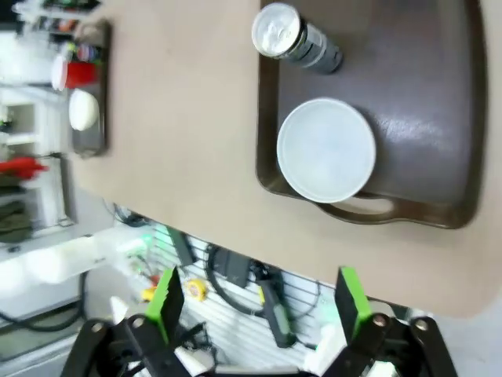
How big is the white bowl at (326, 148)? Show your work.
Actual size ≈ 11.4 cm
Edges: (326, 98), (326, 203)
Size in the image = 203 − 98 = 105 px
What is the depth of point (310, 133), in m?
0.339
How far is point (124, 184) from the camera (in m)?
0.669
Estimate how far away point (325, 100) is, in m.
0.286
